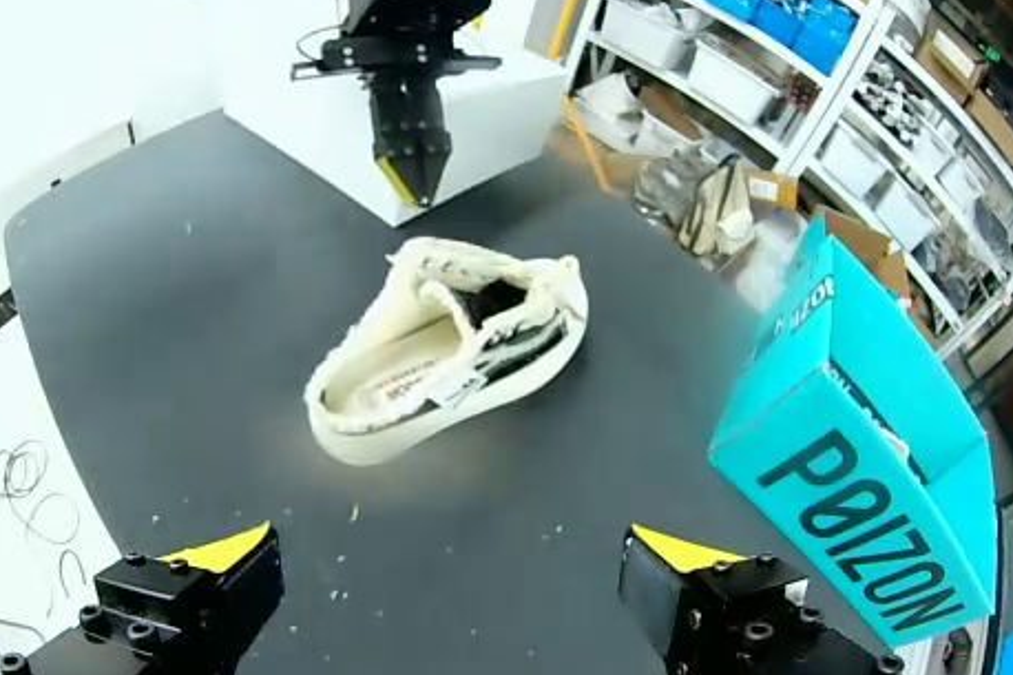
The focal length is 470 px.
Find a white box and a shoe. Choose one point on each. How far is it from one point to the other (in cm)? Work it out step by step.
White box: pixel (715, 74), depth ≈ 148.7 cm
Shoe: pixel (470, 328), depth ≈ 30.2 cm
Gap in the image plane ≈ 169.1 cm
Depth gap = 148.7 - 30.2 = 118.5 cm
Distance = √(gap in the image plane² + depth gap²) = √(169.1² + 118.5²) = 206.5 cm
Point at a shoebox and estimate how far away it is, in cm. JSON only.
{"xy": [848, 434], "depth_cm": 26.1}
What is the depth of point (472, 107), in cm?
42.1
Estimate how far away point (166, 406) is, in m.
0.314
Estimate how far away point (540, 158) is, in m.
0.614
